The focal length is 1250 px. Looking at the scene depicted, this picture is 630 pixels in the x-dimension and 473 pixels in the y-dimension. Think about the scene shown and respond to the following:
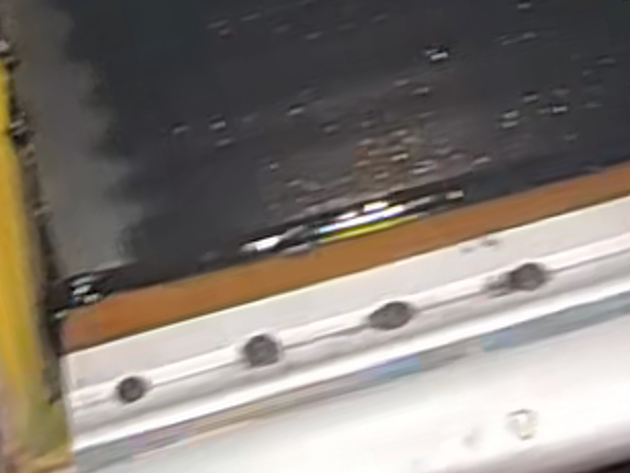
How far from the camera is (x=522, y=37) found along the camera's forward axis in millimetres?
505

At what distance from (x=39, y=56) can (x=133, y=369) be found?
13.0 centimetres

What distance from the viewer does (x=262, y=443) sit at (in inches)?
17.15

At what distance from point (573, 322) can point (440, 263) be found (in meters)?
0.06

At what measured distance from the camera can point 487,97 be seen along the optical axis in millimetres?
502

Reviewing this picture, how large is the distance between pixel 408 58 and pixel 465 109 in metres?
0.03

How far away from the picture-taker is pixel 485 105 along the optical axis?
50.1 centimetres

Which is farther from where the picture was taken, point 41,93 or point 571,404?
point 41,93

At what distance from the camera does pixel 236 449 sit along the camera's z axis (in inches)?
17.18

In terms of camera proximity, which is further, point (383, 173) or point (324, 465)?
point (383, 173)

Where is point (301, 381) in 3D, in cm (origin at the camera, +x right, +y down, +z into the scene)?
(-0.4, 5.1, 44.7)

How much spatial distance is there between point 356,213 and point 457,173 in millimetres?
43

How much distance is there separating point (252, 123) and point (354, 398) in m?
0.12

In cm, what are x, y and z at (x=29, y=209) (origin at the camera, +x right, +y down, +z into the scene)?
(-11.1, -1.1, 50.6)

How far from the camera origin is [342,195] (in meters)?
0.50

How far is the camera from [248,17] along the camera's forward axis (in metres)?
0.51

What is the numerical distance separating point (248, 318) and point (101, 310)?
57mm

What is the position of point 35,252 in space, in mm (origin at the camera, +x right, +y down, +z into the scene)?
(-108, 6, 506)

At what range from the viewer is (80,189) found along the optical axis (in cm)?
49.6

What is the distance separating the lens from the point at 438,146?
499 millimetres
